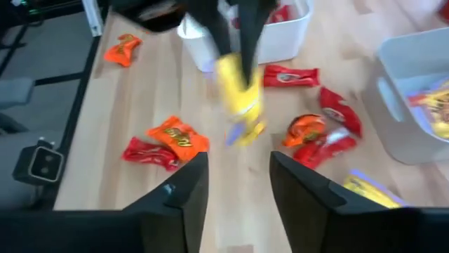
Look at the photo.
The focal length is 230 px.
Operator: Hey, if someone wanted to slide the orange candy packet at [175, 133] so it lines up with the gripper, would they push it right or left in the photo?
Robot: Right
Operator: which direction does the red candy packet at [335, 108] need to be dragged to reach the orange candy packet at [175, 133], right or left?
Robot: Left
